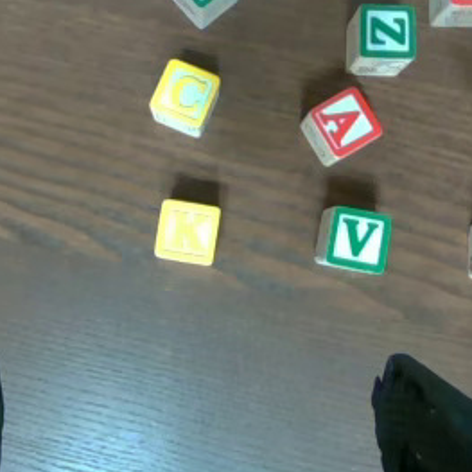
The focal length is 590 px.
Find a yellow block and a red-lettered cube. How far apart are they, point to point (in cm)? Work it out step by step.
Yellow block: pixel (189, 219), depth ~ 30.0 cm
Red-lettered cube: pixel (341, 126), depth ~ 30.4 cm
Offset in the image plane ~ 9.3 cm
Depth offset = 30.4 - 30.0 = 0.4 cm
Straight-line distance = sqrt(offset in the image plane**2 + depth offset**2) = sqrt(9.3**2 + 0.4**2) = 9.3 cm
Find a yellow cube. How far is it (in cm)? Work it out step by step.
Position in the image: (185, 99)
Edges: (172, 128), (197, 68)
Apparent span = sqrt((197 - 172)**2 + (128 - 68)**2) = 65 px
Actual span ~ 3.5 cm
Distance = focal length * actual span / apparent span = 590 * 3.5 / 65 = 31.8 cm
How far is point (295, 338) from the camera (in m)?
0.321
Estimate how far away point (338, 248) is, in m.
0.296
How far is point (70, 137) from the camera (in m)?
0.339
